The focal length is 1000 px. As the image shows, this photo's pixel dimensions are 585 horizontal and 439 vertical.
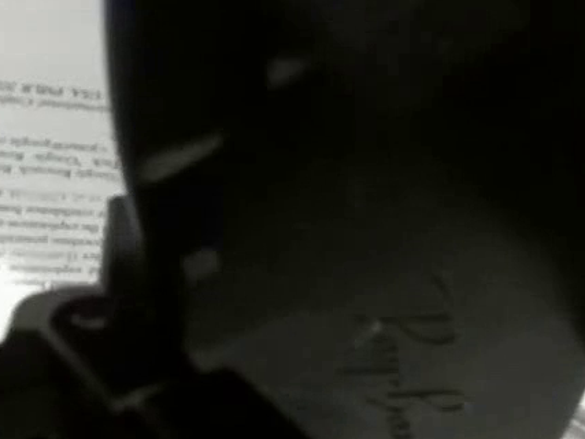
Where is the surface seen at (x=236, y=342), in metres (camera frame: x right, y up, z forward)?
(-0.008, -0.017, 0.142)

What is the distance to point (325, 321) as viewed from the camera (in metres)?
0.144

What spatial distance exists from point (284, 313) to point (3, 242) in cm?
10.7

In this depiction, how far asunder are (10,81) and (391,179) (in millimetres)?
102

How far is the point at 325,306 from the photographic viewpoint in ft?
0.466

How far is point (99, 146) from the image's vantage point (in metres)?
0.218

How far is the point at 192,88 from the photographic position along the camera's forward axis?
0.119 meters

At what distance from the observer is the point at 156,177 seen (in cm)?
12.5

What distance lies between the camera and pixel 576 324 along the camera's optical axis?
0.153 meters

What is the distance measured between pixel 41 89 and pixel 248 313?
90 millimetres

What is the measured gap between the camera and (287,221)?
132mm

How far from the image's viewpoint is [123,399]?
0.329 ft

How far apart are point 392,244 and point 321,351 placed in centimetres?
2.0

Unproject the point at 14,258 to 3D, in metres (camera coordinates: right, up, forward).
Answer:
(-0.065, -0.009, 0.230)

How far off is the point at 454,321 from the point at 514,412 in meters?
0.023

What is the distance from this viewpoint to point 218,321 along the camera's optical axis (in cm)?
13.9

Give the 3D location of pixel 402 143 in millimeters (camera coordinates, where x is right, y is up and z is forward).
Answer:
(13, 10, 128)

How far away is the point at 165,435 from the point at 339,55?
0.050 meters
